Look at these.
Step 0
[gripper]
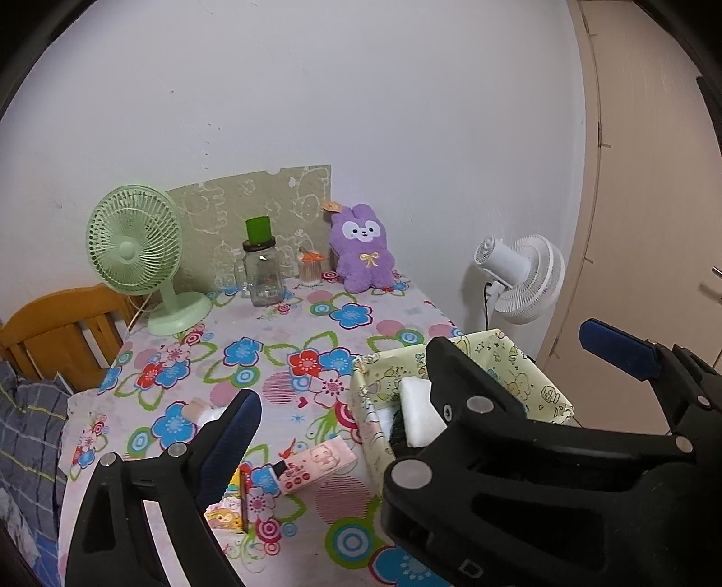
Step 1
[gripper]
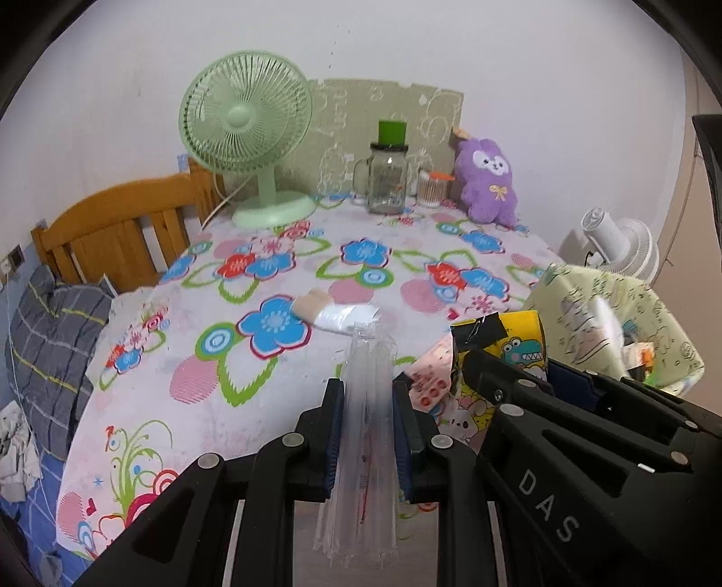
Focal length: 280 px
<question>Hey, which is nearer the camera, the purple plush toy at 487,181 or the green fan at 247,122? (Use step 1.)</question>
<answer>the green fan</answer>
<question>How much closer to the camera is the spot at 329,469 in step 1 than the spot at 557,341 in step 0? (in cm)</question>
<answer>105.7 centimetres</answer>
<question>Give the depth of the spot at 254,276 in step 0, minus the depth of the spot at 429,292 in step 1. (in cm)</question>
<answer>20.6 centimetres</answer>
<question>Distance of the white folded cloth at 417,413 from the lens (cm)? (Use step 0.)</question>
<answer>24.7 centimetres</answer>
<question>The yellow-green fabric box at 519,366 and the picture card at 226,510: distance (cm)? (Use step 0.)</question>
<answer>35.2 centimetres</answer>
